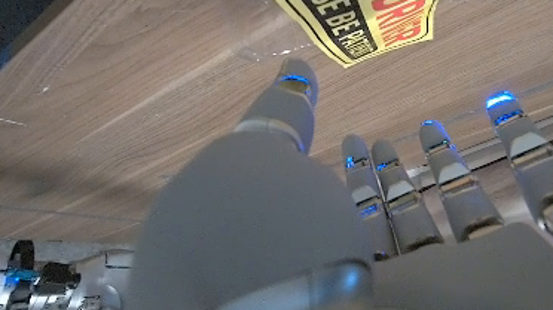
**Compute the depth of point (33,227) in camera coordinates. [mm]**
Estimated at 816mm.

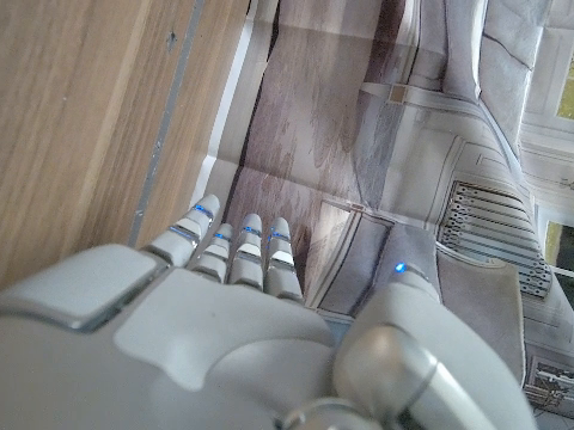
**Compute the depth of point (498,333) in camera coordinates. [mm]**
Estimated at 437mm.

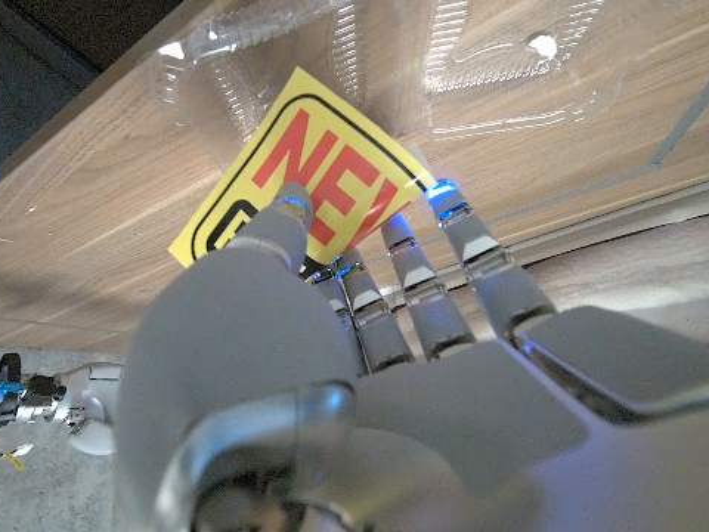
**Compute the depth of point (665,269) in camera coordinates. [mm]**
Estimated at 571mm.

